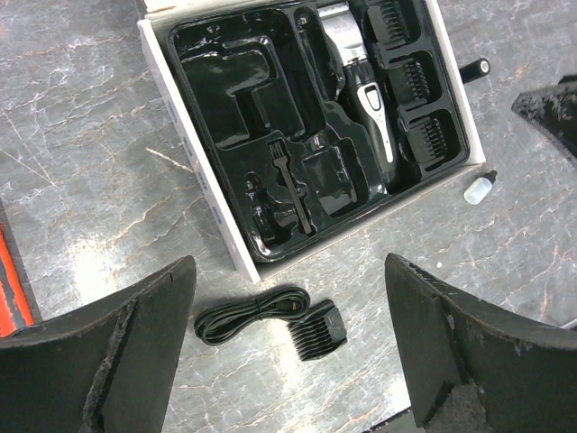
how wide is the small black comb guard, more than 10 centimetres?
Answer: No.
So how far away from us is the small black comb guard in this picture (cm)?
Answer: 35.1 centimetres.
